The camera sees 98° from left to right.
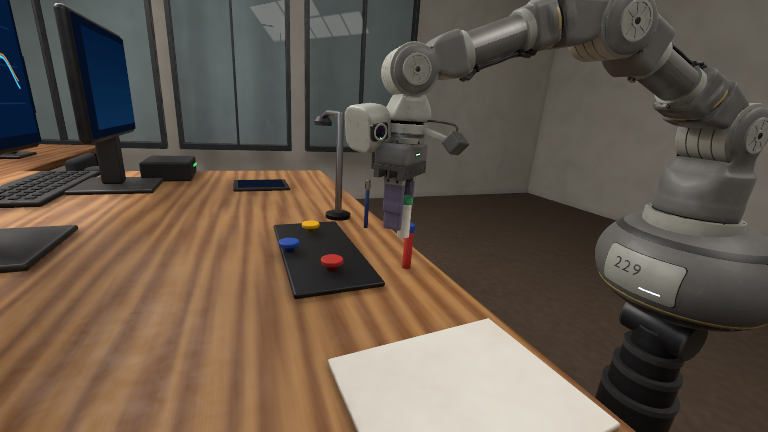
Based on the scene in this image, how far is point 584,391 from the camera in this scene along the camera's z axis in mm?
498

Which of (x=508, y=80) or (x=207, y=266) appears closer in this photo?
(x=207, y=266)

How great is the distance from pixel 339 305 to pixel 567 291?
7.540 ft

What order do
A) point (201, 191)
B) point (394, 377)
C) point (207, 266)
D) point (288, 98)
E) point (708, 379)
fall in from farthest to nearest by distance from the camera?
point (288, 98), point (708, 379), point (201, 191), point (207, 266), point (394, 377)

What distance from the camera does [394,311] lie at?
665 mm

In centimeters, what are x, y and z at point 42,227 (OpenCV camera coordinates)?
(-91.3, 3.1, 90.5)

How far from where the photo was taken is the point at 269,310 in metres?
0.641

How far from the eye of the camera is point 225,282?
28.70 inches

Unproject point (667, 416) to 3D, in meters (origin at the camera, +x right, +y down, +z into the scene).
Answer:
(0.665, 0.470, 0.794)

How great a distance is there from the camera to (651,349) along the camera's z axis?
79.6cm

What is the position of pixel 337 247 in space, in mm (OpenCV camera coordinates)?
(-126, 85, 917)

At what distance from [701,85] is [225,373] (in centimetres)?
89.4

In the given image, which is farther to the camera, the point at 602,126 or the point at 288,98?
the point at 602,126

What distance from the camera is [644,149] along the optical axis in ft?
13.279

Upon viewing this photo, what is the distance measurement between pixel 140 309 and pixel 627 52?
3.024 ft

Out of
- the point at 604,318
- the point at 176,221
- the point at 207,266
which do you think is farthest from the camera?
the point at 604,318

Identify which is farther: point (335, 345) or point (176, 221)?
point (176, 221)

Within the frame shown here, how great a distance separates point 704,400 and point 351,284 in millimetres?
1855

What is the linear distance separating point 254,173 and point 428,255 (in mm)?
1614

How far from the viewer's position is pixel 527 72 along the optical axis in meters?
5.032

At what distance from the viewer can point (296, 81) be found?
12.711 feet

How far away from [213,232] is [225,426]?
0.700 m

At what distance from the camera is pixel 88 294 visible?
0.652 metres
